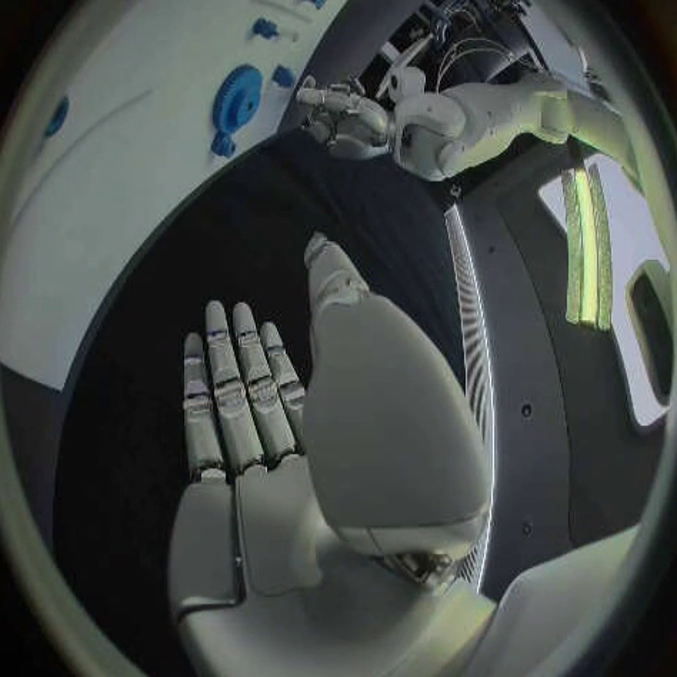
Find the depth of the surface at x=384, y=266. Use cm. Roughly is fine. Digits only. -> 98
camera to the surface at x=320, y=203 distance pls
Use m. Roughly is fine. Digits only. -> 0.77
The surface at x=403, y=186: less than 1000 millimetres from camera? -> no
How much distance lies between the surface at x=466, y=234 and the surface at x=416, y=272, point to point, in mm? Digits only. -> 1433
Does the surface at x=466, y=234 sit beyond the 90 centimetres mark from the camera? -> yes
